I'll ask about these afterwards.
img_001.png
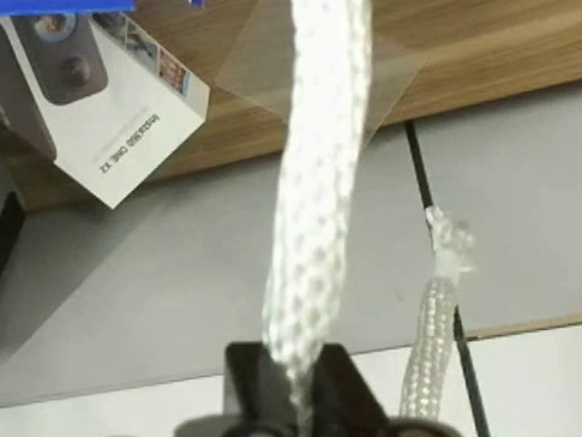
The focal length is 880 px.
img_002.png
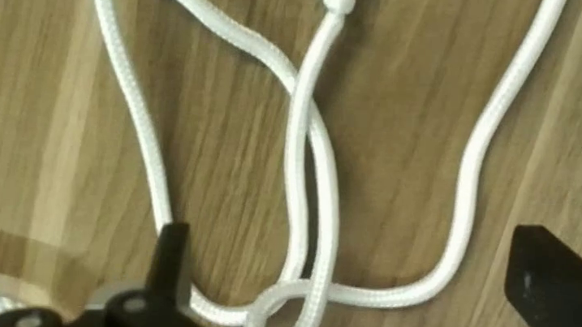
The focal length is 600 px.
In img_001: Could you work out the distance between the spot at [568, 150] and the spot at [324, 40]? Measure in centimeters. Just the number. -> 56.5
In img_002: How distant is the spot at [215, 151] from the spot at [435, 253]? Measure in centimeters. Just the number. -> 8.6
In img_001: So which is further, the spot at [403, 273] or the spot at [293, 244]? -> spot at [403, 273]
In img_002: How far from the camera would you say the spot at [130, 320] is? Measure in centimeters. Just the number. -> 10.8
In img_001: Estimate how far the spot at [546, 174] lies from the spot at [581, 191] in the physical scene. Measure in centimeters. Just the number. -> 3.2
